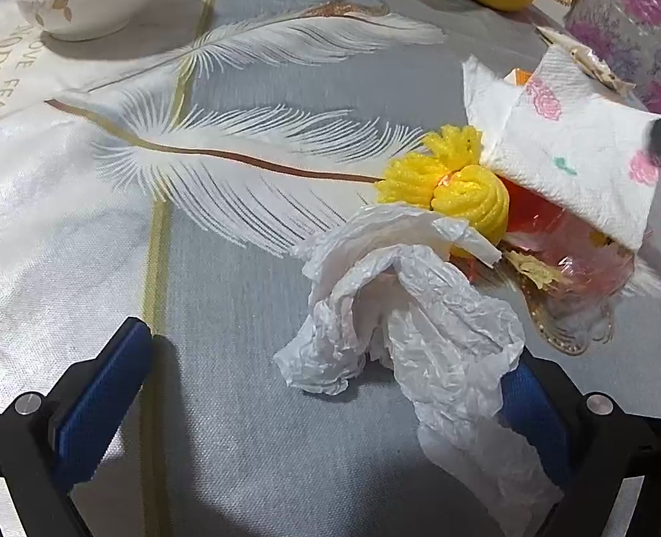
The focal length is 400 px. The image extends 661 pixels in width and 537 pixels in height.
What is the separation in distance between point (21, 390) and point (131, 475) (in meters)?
0.045

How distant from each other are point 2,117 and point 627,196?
0.316 m

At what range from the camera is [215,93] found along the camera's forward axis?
0.183 metres

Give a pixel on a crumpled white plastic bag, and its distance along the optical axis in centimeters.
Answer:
[417, 313], 11.3 centimeters

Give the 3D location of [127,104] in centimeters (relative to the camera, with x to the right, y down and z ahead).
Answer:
(-10.0, -7.8, 16.4)

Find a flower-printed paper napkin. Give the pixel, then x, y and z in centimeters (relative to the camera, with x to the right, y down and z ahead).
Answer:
(571, 157), at (11.1, -4.6, 15.2)

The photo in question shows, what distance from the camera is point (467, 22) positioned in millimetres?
346

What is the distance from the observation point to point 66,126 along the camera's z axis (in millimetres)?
149

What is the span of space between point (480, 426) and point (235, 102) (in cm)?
17.9

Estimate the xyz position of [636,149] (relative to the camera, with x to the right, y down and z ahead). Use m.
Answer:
(0.153, -0.051, 0.147)

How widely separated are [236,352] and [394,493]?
0.068 m

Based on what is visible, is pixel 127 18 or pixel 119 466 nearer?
pixel 119 466

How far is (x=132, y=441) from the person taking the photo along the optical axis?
10.0 cm

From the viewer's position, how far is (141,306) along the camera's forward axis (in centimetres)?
12.2

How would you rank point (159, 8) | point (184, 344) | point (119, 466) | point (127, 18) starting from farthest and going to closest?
point (159, 8) > point (127, 18) > point (184, 344) > point (119, 466)

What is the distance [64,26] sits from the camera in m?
0.162

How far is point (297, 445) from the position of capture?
113 mm

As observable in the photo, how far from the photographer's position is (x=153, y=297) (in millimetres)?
125

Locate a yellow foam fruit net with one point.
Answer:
(450,188)

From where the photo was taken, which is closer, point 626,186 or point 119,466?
point 119,466
